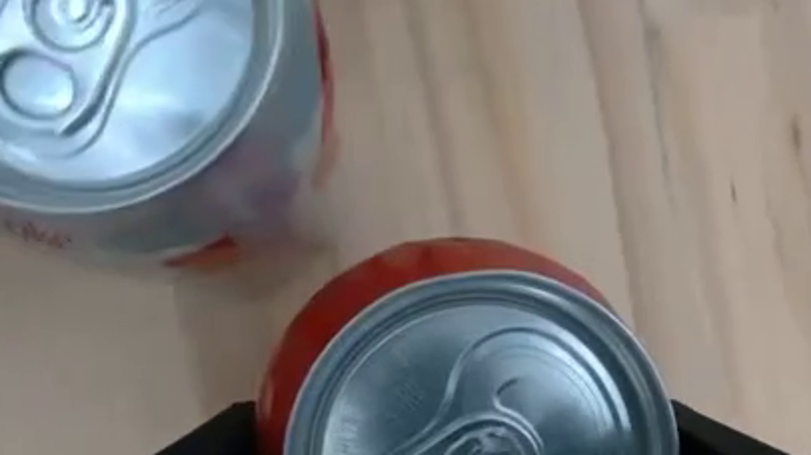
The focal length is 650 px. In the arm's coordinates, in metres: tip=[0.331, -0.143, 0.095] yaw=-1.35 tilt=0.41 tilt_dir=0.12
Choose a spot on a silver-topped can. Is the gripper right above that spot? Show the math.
Silver-topped can: at (470, 428)
Where the gripper would land: (460, 423)
Gap right in the picture ≈ -0.002 m
Gap up in the picture ≈ 0.001 m
Picture right, in the arm's axes = (cos(yaw), sin(yaw)) = (cos(-1.35), sin(-1.35)) = (0.219, -0.976)
Picture up, in the arm's axes = (-sin(yaw), cos(yaw)) = (0.976, 0.219)
Move = gap right × picture right + gap up × picture up = -0.002 × (0.219, -0.976) + 0.001 × (0.976, 0.219) = (0.001, 0.002) m
New position = tip + move = (0.331, -0.143) + (0.001, 0.002) = (0.332, -0.141) m
Length of the move = √(0.001² + 0.002²) = 0.002 m
Lined up (within 0.02 m)? 0.002 < 0.02, so yes
